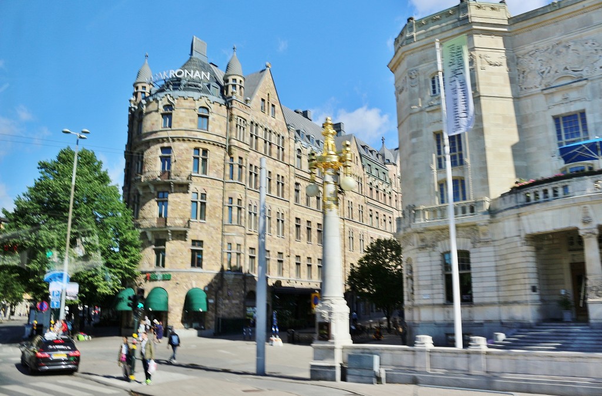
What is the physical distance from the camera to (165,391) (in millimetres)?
16344

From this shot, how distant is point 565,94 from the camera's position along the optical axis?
97.7 ft

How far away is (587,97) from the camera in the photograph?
95.0 ft

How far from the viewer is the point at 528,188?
2544 cm

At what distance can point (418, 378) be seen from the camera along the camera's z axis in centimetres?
1670

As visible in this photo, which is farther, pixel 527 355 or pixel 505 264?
pixel 505 264

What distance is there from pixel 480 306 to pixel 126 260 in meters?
26.6

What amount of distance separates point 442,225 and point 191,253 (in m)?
22.7

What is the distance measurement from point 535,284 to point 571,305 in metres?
2.08

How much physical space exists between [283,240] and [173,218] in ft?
44.6

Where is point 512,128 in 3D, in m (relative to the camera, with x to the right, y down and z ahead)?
(12.96, -4.27, 30.67)

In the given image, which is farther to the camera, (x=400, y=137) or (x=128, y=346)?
(x=400, y=137)

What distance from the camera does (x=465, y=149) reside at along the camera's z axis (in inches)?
1205

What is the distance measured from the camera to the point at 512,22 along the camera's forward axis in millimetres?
31547

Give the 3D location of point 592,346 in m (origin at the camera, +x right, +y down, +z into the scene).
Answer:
(11.86, 6.07, 20.36)

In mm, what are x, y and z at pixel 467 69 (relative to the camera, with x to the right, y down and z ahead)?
(7481, -5812, 22531)

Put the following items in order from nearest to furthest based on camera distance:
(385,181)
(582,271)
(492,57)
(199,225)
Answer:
1. (582,271)
2. (492,57)
3. (199,225)
4. (385,181)

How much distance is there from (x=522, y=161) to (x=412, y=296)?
10574mm

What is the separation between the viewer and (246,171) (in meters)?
48.3

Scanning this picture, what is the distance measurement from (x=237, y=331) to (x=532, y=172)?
2773 cm

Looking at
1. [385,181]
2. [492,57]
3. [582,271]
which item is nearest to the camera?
[582,271]

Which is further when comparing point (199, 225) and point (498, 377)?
point (199, 225)

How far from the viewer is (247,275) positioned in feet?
151
